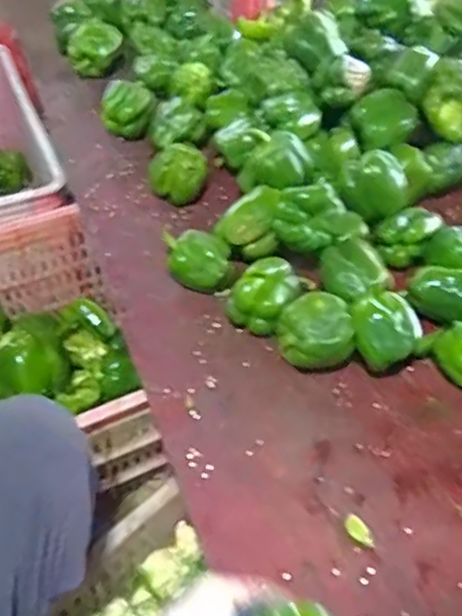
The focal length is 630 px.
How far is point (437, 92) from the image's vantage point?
83.4cm

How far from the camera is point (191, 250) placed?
733 millimetres

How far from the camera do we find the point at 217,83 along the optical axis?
3.163 feet

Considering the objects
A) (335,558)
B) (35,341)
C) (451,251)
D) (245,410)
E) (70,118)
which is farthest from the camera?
(70,118)

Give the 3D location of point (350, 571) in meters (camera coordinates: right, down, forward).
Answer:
(0.104, 0.230, 0.565)

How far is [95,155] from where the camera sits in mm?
888

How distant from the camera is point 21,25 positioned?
1.334m

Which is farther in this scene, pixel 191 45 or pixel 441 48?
pixel 191 45

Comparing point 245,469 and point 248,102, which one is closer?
point 245,469

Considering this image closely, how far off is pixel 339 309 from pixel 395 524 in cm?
21.2

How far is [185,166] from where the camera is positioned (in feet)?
2.656

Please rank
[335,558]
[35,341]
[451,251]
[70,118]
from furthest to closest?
[70,118] → [35,341] → [451,251] → [335,558]

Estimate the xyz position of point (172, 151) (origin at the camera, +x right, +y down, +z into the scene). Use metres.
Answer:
(-0.077, -0.206, 0.818)

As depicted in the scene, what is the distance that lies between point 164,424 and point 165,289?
0.174 metres

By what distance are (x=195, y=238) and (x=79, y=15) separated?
0.557 meters

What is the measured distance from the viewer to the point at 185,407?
656 mm

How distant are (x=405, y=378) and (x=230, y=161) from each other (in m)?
0.377

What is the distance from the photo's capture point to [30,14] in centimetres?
132.3

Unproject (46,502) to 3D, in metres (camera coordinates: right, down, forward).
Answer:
(-0.132, 0.139, 0.459)

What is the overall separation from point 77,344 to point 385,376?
1.556 feet

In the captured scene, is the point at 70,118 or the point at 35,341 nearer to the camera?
the point at 35,341

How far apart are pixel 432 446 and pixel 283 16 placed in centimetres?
82.8

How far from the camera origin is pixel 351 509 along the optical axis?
595 mm
